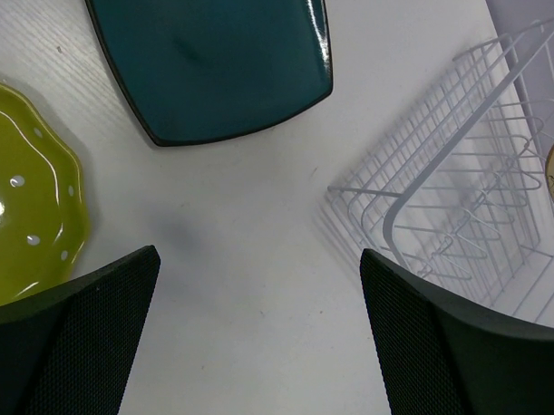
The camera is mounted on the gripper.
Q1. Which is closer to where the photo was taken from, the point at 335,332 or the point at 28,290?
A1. The point at 28,290

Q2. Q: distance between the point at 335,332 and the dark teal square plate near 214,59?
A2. 32.3 cm

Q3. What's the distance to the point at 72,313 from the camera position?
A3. 8.6 cm

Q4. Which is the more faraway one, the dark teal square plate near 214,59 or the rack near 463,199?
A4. The rack

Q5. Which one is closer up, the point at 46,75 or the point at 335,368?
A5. The point at 46,75

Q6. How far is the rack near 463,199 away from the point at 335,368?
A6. 28.3 cm

